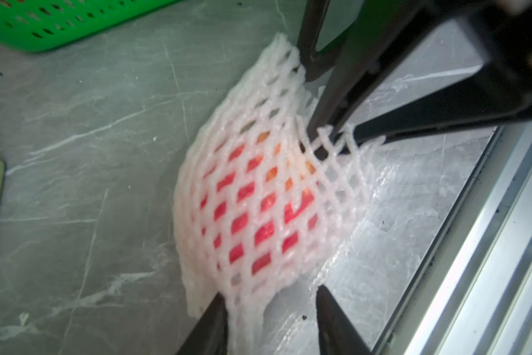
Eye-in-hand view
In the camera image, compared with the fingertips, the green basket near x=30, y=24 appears higher.
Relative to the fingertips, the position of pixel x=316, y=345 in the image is lower.
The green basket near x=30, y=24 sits 0.214 meters from the gripper's fingertips.
